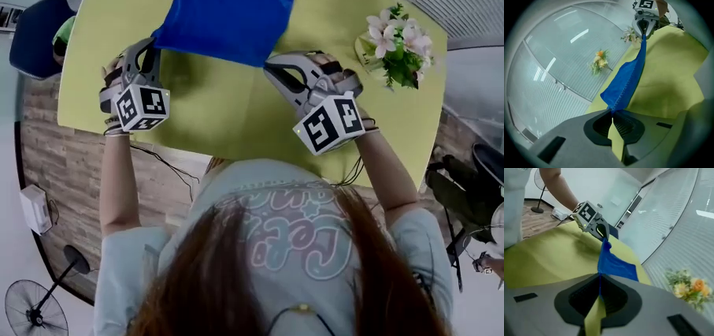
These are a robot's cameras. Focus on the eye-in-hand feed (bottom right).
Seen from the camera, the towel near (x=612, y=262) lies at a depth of 32.7 cm.
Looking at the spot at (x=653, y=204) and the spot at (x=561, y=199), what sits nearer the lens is the spot at (x=561, y=199).
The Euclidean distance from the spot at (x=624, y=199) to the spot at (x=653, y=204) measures 144.9 cm.
